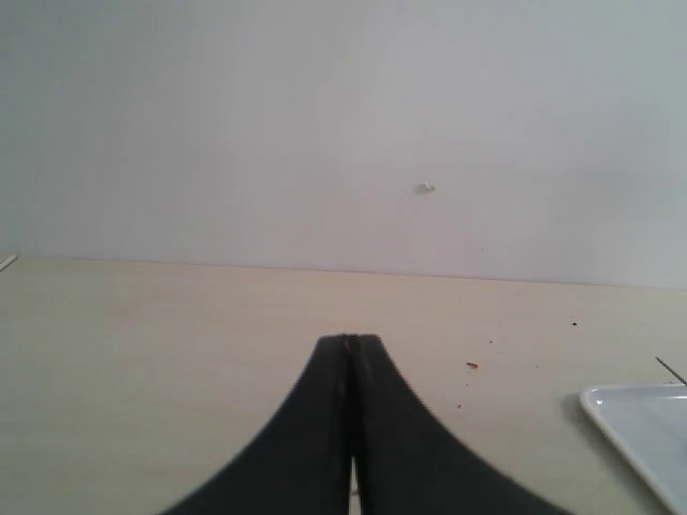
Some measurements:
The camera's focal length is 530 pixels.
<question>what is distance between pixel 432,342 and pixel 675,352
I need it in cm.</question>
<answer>around 26.9 cm</answer>
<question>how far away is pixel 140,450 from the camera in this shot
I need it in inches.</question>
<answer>around 15.4 in</answer>
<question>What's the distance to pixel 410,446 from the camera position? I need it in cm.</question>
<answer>around 7.3 cm</answer>
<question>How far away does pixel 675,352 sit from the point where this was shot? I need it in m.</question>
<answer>around 0.580 m</answer>
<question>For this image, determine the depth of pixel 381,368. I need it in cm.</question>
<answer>around 9.8 cm</answer>
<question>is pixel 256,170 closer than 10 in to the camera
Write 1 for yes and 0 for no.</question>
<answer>0</answer>
